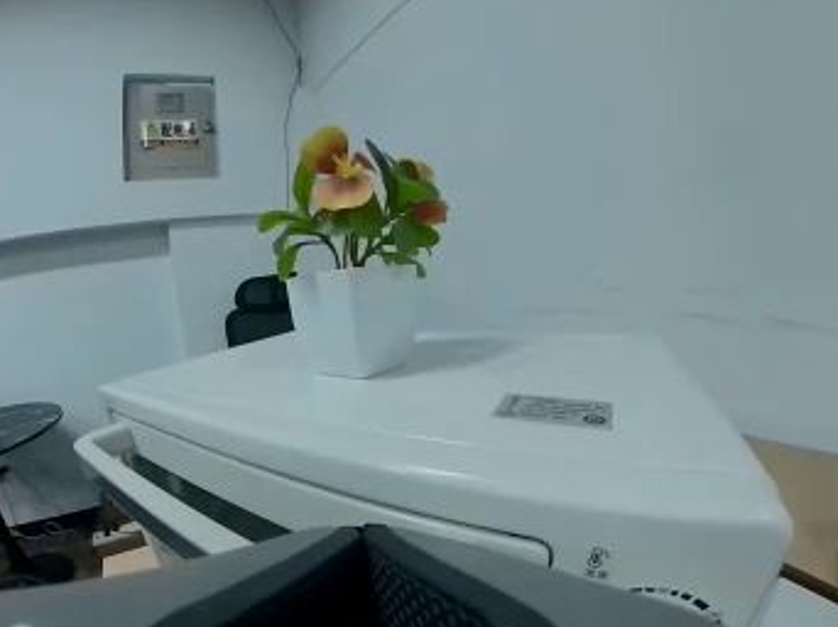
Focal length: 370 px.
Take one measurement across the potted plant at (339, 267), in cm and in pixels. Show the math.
Actual span ~ 14.4 cm
Opposite edges: (313, 365), (373, 145)
Apparent span = sqrt((373 - 313)**2 + (365 - 145)**2) = 228 px
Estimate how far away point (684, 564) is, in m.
0.077
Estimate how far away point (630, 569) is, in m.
0.086
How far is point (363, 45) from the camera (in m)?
1.284
